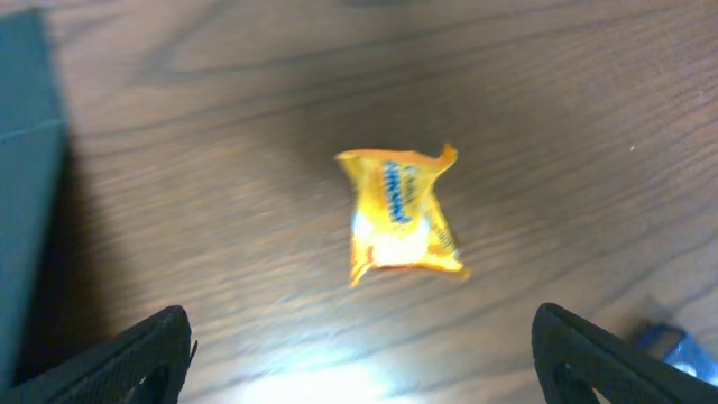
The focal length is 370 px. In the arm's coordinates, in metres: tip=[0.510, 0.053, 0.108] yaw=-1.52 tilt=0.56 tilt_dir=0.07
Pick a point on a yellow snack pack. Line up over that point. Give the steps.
Yellow snack pack: pixel (399, 228)
Where the gripper would land: (359, 287)
Error right in the picture ~ 0.021 m
Error up in the picture ~ 0.032 m
Picture right, in the arm's axes = (cos(yaw), sin(yaw)) = (cos(-1.52), sin(-1.52)) = (0.051, -0.999)
Picture up, in the arm's axes = (-sin(yaw), cos(yaw)) = (0.999, 0.051)
Move = error right * picture right + error up * picture up = 0.021 * (0.051, -0.999) + 0.032 * (0.999, 0.051) = (0.033, -0.019) m
Goal = tip + move = (0.510, 0.053) + (0.033, -0.019) = (0.543, 0.034) m
Length of the move = sqrt(0.033**2 + (-0.019)**2) = 0.038 m
Already lined up (within 0.02 m)? 0.038 >= 0.02, so no
